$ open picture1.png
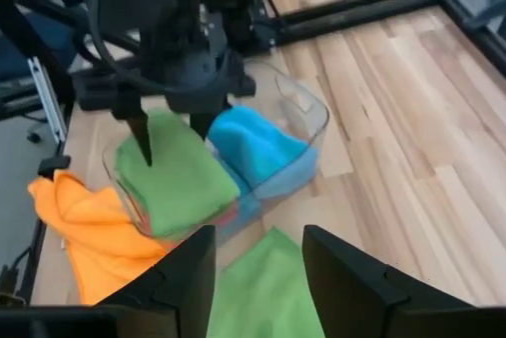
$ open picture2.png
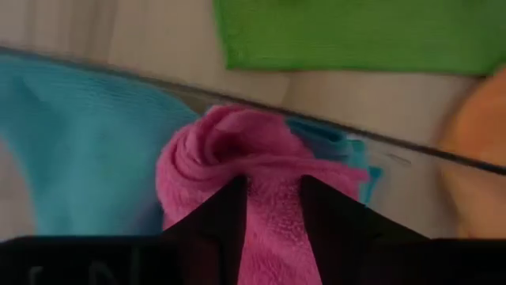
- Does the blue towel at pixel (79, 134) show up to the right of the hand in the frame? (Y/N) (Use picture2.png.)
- N
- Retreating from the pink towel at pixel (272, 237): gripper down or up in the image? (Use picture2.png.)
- up
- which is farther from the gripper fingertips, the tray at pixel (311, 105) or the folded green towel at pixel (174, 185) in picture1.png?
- the tray
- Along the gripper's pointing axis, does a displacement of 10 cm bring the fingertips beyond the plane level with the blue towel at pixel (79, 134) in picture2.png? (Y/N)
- Y
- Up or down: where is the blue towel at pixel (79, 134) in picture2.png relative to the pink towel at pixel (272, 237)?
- up
